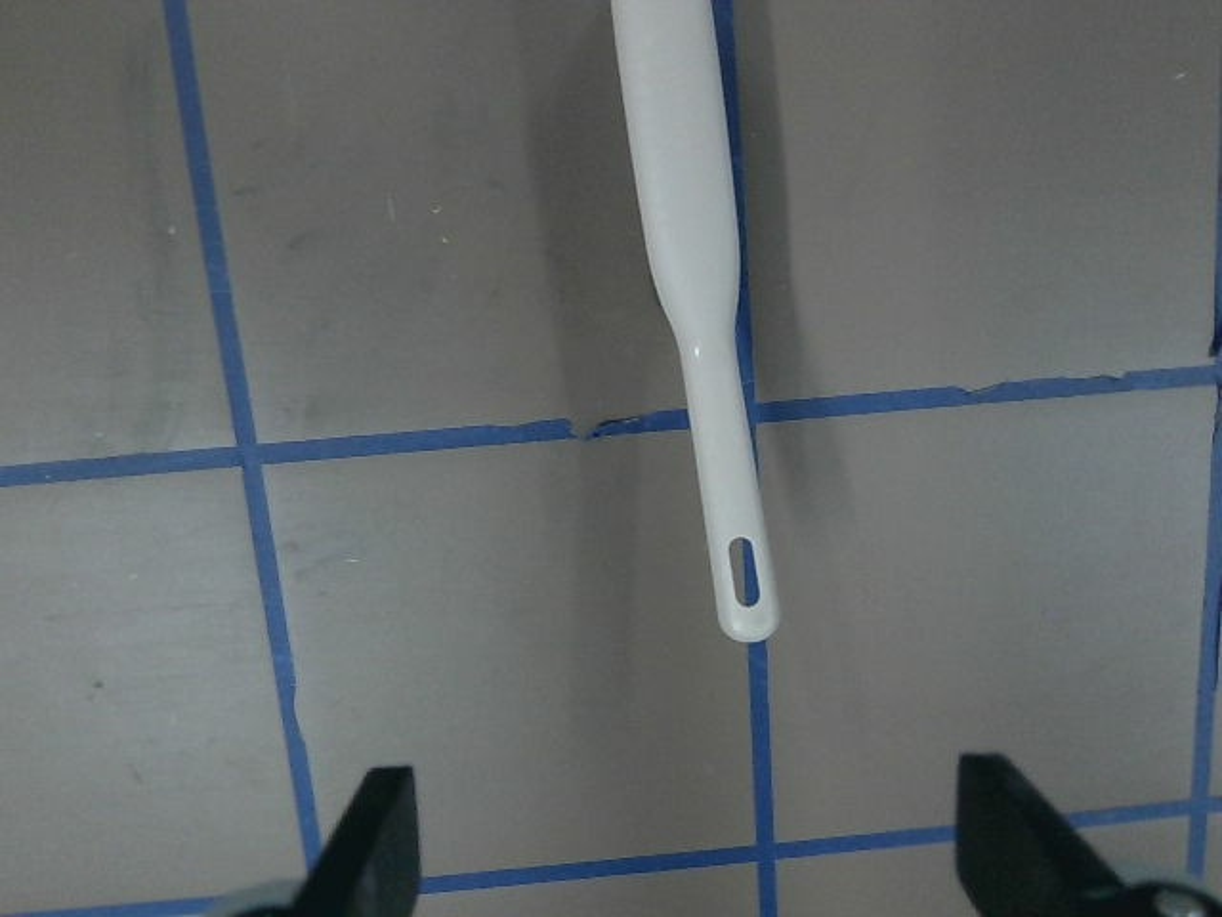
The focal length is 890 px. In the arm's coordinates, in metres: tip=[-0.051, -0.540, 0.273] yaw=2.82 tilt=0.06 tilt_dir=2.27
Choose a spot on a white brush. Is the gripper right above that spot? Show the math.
White brush: at (663, 37)
Spot straight below the gripper: (614, 504)
Error right in the image: about 0.021 m
Error up in the image: about 0.194 m
Image right, in the arm's axes = (cos(yaw), sin(yaw)) = (cos(2.82), sin(2.82)) = (-0.949, 0.316)
Image up, in the arm's axes = (-sin(yaw), cos(yaw)) = (-0.316, -0.949)
Move = error right * image right + error up * image up = 0.021 * (-0.949, 0.316) + 0.194 * (-0.316, -0.949) = (-0.081, -0.177) m
Goal = tip + move = (-0.051, -0.540) + (-0.081, -0.177) = (-0.132, -0.717) m
Distance to move = sqrt((-0.081)^2 + (-0.177)^2) = 0.195 m
Lined up (within 0.02 m)? 0.195 >= 0.02, so no
